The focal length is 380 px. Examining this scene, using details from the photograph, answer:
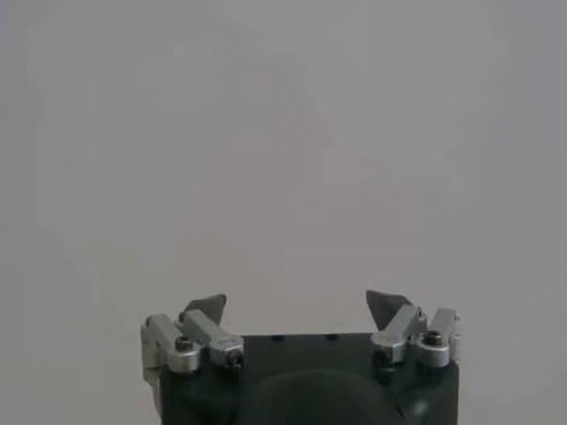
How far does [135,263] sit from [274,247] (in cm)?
18.7

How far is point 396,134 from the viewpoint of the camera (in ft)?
1.519

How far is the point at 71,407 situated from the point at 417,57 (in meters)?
0.614

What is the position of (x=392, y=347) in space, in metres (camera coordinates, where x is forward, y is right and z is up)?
(0.147, 0.042, -0.052)

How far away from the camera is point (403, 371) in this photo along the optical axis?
145 mm

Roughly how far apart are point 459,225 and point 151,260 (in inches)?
14.90

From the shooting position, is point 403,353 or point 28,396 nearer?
point 403,353

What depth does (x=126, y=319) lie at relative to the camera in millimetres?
478

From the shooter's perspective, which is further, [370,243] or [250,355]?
[370,243]

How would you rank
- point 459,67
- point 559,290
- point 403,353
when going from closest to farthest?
point 403,353
point 559,290
point 459,67

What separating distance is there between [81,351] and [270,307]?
9.98 inches

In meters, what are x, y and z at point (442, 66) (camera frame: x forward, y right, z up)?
(0.481, 0.202, 0.185)

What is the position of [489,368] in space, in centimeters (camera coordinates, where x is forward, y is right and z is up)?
(40.0, 22.1, -16.8)

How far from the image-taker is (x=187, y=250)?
0.485 meters

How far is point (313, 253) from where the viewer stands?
44.2cm

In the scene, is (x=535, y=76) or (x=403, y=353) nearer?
(x=403, y=353)

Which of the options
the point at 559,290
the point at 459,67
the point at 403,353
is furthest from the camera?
the point at 459,67

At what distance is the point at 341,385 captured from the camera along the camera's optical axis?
131 mm

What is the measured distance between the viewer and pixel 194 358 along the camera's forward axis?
0.147 metres

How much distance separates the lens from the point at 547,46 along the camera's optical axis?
464mm

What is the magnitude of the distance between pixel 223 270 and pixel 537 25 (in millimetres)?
500

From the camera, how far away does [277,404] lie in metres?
0.125

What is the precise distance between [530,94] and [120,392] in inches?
23.75
